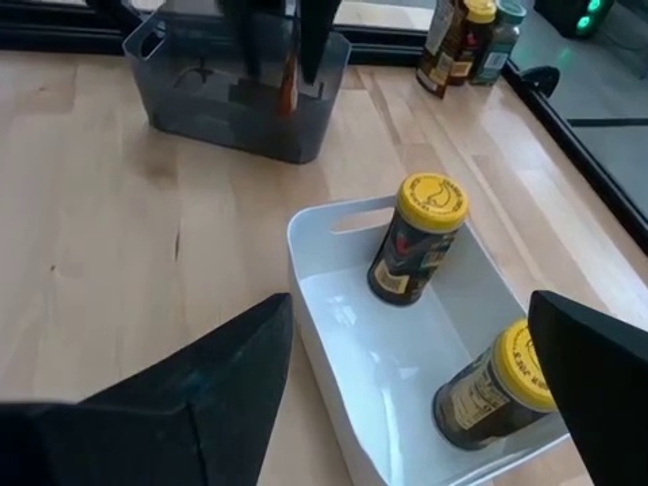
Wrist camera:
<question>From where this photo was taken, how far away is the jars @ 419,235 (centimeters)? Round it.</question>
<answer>30</answer>
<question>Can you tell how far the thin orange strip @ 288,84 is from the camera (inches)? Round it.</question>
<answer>16</answer>
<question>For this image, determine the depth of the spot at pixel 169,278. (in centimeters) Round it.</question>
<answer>36</answer>
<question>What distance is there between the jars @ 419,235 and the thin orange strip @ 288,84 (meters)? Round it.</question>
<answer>0.21</answer>
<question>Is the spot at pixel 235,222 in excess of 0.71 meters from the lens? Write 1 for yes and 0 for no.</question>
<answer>0</answer>
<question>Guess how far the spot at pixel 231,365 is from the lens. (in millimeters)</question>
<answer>73</answer>
